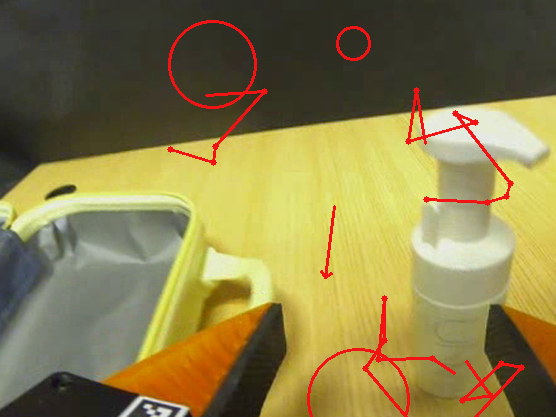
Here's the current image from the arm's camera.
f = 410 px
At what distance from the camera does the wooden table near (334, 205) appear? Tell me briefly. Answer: About 0.442 m from the camera.
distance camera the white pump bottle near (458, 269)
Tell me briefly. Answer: 0.139 m, roughly.
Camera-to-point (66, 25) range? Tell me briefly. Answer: 0.528 m, roughly.
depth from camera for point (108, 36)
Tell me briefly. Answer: About 0.543 m from the camera.
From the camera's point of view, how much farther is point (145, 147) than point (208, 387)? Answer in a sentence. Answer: I'd say 0.583 m.
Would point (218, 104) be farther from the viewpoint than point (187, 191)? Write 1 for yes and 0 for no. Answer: 1
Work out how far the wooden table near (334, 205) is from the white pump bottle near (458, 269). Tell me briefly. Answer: Close to 0.304 m.
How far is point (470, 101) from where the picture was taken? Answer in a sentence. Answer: It's about 0.597 m away.
